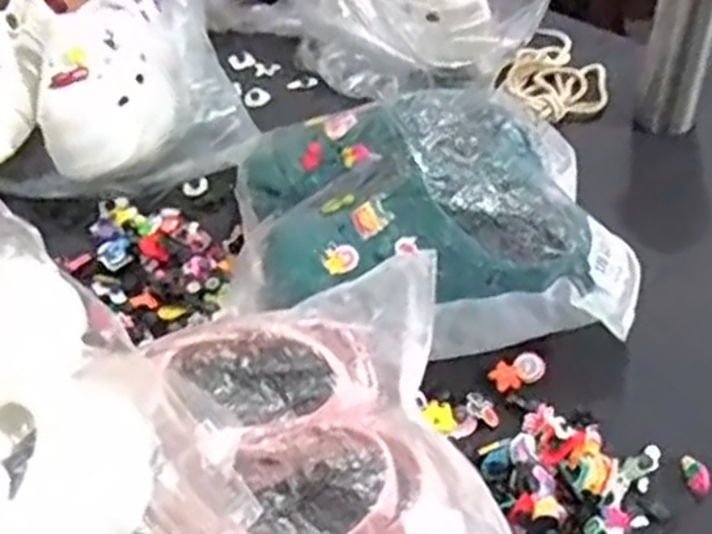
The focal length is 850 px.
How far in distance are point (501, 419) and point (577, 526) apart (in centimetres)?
10.0

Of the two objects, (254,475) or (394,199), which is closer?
(254,475)

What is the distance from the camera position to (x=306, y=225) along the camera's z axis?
26.44 inches

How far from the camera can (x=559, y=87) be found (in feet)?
2.88

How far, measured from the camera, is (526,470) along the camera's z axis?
587 millimetres

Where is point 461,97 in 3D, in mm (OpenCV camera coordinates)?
(94, -152, 754)

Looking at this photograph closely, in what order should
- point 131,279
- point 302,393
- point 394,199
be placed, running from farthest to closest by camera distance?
1. point 131,279
2. point 394,199
3. point 302,393

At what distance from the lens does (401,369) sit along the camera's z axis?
24.64 inches

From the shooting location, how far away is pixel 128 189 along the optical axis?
82.0 centimetres

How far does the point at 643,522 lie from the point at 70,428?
37.0cm

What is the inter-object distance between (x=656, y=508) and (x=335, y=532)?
247mm

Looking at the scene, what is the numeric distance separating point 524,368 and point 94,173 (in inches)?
16.54

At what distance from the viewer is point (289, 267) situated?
2.151 feet

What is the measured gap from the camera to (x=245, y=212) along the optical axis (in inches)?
29.10

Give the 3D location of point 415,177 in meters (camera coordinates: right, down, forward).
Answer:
(0.046, -0.068, 0.646)

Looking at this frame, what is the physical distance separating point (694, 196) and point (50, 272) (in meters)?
0.64

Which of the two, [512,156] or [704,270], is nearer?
[512,156]

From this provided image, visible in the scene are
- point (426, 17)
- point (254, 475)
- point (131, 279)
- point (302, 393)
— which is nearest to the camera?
point (254, 475)

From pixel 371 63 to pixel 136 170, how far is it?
0.27 m

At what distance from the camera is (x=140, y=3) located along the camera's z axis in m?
0.89

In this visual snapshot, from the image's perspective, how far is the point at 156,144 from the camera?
2.691 ft

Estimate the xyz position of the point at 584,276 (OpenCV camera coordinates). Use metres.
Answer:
(0.170, 0.007, 0.622)

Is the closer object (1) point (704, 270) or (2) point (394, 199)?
(2) point (394, 199)
